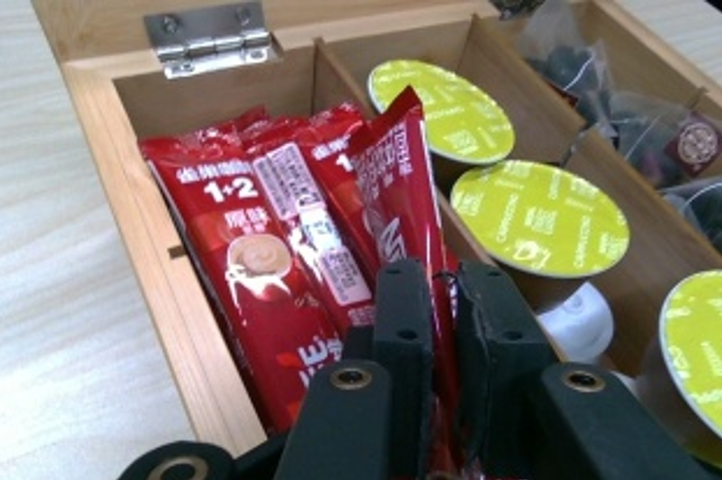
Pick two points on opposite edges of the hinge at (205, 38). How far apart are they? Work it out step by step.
Physical size ≈ 3.7 cm
Edges: (154, 48), (266, 28)
Size in pixels = sqrt((266 - 154)^2 + (48 - 28)^2) = 114 px
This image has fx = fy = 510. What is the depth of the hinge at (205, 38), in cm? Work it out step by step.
Depth = focal length * physical size / size in pixels = 510 * 3.7 / 114 = 16.6 cm
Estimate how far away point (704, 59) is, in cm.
36.9
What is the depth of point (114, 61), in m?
0.152
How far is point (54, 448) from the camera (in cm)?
15.8
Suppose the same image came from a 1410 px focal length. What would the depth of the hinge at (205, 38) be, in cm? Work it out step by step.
Depth = focal length * physical size / size in pixels = 1410 * 3.7 / 114 = 45.8 cm
